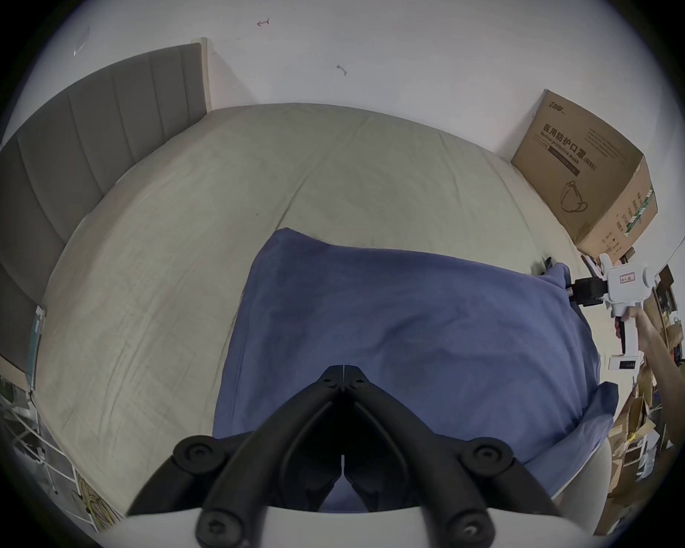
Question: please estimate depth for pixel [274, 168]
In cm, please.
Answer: 33.1 cm

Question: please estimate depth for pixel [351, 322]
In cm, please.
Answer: 19.0 cm

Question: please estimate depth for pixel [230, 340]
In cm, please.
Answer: 16.8 cm

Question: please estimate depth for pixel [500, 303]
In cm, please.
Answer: 21.7 cm

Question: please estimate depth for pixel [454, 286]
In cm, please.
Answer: 22.4 cm

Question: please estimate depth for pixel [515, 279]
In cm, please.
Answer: 22.9 cm

